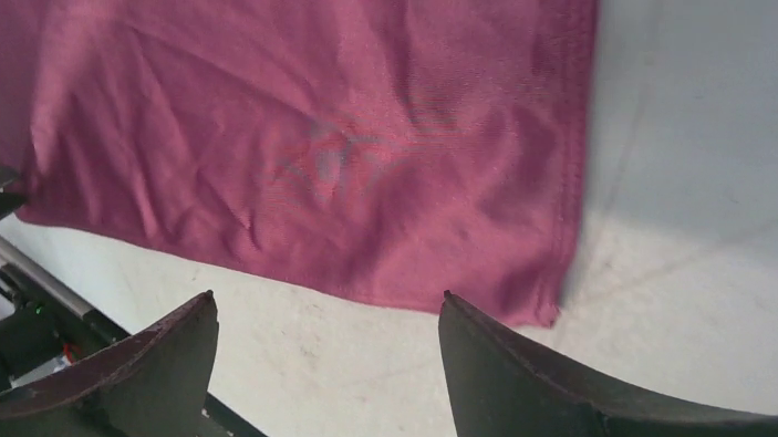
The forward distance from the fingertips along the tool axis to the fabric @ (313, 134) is 9 cm.
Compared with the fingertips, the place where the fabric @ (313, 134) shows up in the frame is higher.
